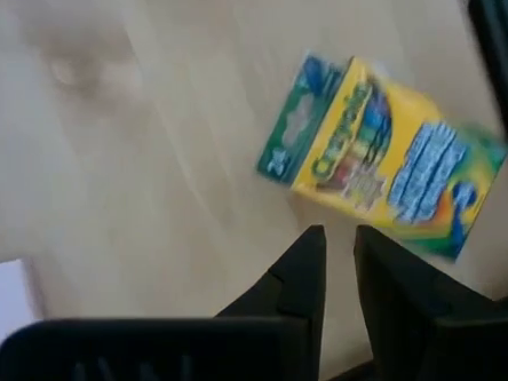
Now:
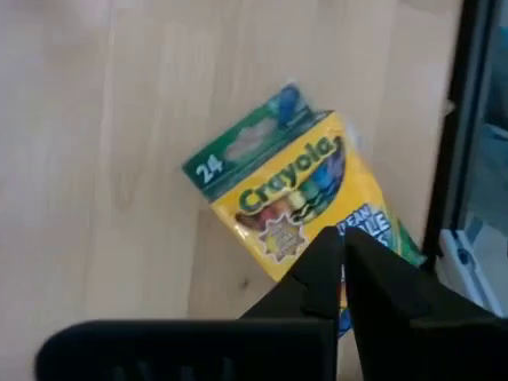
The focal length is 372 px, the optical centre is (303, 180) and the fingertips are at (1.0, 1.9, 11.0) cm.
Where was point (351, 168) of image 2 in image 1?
[395, 98]
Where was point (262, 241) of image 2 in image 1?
[348, 198]
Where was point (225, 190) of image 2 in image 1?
[297, 170]
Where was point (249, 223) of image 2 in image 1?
[330, 187]
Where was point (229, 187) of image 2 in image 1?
[299, 166]
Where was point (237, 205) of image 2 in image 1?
[312, 177]
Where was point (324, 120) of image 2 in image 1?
[349, 70]
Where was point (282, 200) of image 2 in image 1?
[347, 156]
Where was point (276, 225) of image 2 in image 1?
[353, 180]
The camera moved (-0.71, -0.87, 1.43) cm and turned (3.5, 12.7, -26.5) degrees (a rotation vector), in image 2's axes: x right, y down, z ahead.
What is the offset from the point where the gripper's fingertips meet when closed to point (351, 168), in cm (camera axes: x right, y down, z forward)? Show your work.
Same point in image 1: (395, 98)
Lens distortion: small
Without the rotation = (395, 98) rotated by (-3.5, -12.7, 26.5) degrees = (333, 152)
Shift in x = 333 − 351 = -18 px
Pixels from centre = 333 − 303 = 30 px
Depth = (focal length × move right − pixels from centre × move ahead) / shift = (372 × (-0.71) − 30 × 1.43) / (-18) = (-264.12 − 42.9) / (-18) = -307.02 / (-18) = 17.1 cm
Right of the camera = (x − centre x) × depth / focal length = (351 − 303) × 17.1 / 372 = 2.2 cm
Down from the camera = (y − centre y) × depth / focal length = (168 − 180) × 17.1 / 372 = -0.6 cm
Offset = (right, down, depth) − fingertips = (2.2, -0.6, 17.1) − (1.0, 1.9, 11.0) = (1.2, -2.5, 6.1) cm
If I closed now, would that point be between the fingertips? no
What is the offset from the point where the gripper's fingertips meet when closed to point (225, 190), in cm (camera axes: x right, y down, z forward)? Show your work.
Same point in image 1: (297, 170)
Lens distortion: small
Without the rotation = (297, 170) rotated by (-3.5, -12.7, 26.5) degrees = (216, 171)
Shift in y = 171 − 190 = -19 px
Pixels from centre = 171 − 180 = -9 px
Depth = (focal length × move down − pixels from centre × move ahead) / shift = (372 × (-0.87) − (-9) × 1.43) / (-19) = (-323.64 − (-12.87)) / (-19) = -310.77 / (-19) = 16.4 cm
Right of the camera = (x − centre x) × depth / focal length = (225 − 303) × 16.4 / 372 = -3.4 cm
Down from the camera = (y − centre y) × depth / focal length = (190 − 180) × 16.4 / 372 = 0.4 cm
Offset = (right, down, depth) − fingertips = (-3.4, 0.4, 16.4) − (1.0, 1.9, 11.0) = (-4.4, -1.5, 5.4) cm
If I closed now, would that point be between the fingertips? no
